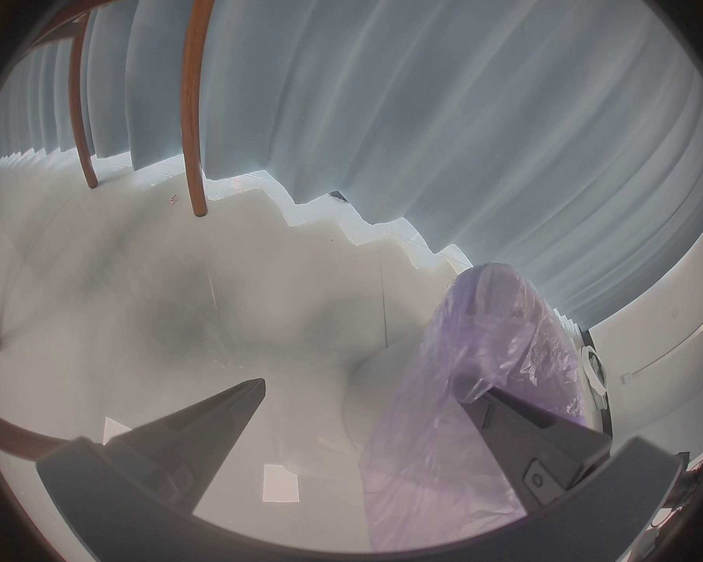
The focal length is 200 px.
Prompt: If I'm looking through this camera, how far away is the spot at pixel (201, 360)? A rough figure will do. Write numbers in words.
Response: twenty-two centimetres

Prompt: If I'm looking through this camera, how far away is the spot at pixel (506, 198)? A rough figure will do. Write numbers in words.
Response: forty-six centimetres

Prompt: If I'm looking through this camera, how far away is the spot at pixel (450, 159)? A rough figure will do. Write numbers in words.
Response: forty centimetres

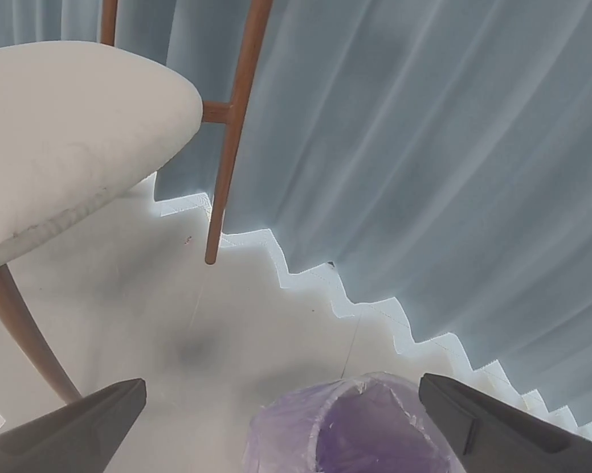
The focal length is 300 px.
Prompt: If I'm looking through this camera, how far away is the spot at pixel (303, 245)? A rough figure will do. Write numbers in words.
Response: sixty-seven centimetres

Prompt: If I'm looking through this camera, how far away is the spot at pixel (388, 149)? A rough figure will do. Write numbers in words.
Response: fifty-two centimetres

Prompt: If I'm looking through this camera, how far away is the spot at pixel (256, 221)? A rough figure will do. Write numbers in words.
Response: seventy-six centimetres

